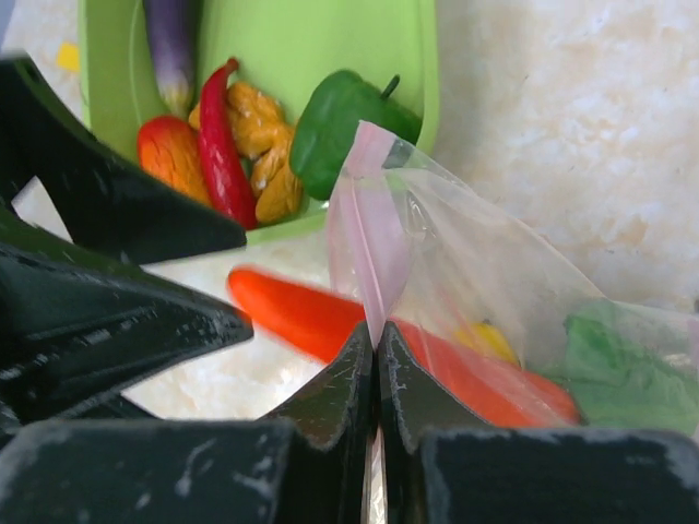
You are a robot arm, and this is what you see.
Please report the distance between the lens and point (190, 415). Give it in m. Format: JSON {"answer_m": 0.421}
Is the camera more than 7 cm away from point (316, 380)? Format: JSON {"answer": true}
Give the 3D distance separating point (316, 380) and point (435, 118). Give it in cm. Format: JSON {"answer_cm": 20.9}
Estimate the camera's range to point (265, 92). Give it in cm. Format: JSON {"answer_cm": 40.9}
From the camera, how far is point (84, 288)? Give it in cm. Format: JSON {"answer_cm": 15.7}
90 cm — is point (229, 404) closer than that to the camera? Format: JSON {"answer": true}
